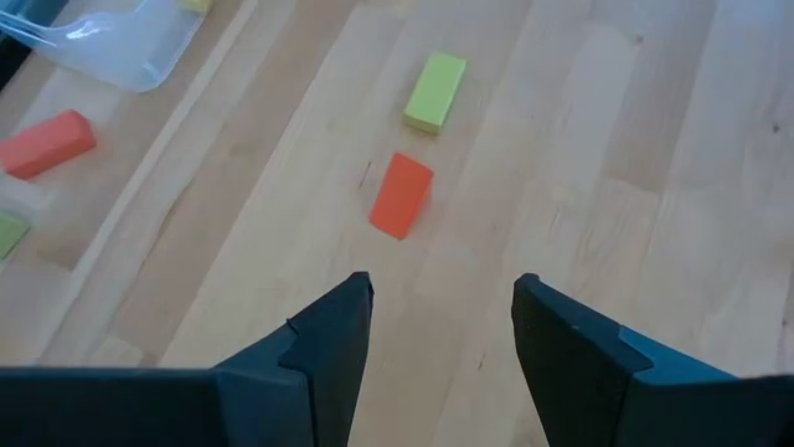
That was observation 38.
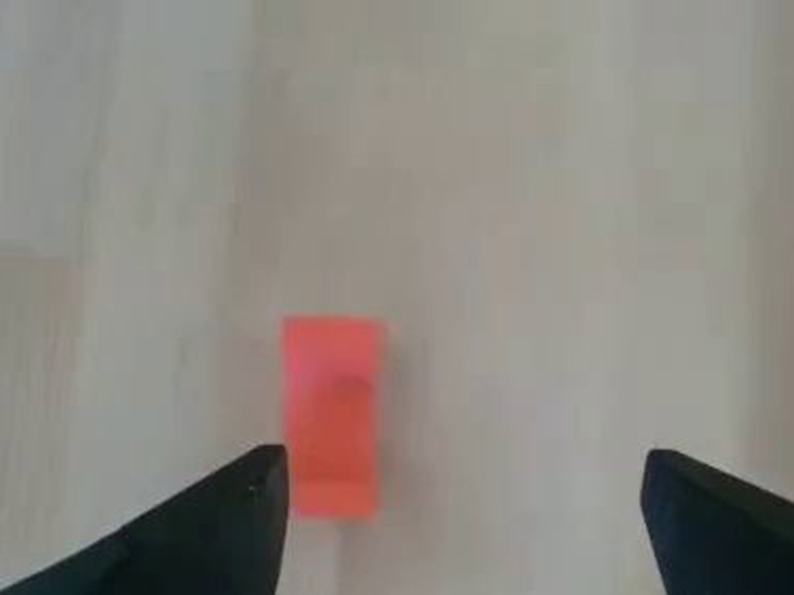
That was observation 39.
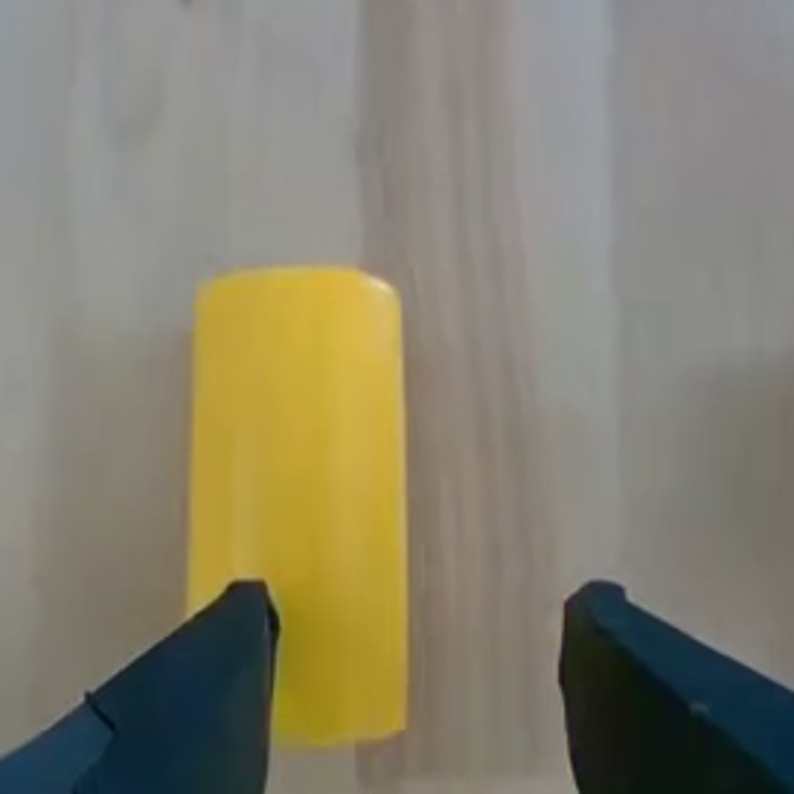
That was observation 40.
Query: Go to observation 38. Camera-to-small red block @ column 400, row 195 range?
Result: About 11.3 in from the camera.
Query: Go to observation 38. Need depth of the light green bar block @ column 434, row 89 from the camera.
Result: Close to 12.3 in.
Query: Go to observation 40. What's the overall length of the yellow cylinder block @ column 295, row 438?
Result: It's 2.5 in long.
